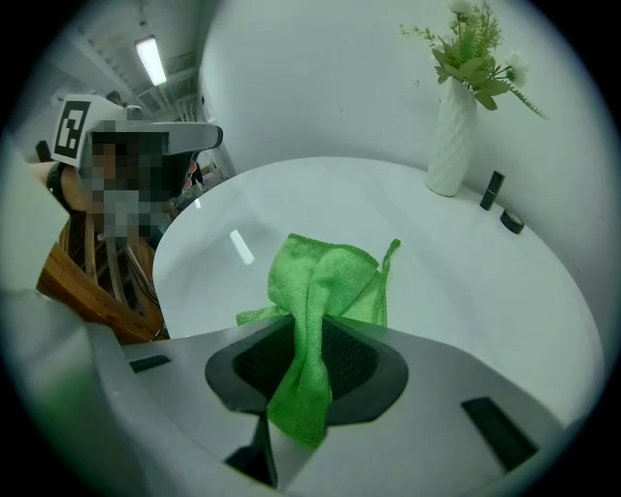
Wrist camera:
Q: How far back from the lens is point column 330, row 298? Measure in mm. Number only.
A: 117
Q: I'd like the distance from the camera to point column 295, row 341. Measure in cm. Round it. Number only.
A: 10
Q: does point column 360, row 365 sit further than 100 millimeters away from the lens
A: No
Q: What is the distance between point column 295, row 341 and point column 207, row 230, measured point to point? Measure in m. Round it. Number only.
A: 0.27
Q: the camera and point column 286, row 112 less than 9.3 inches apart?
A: No
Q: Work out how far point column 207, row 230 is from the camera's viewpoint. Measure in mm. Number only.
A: 254
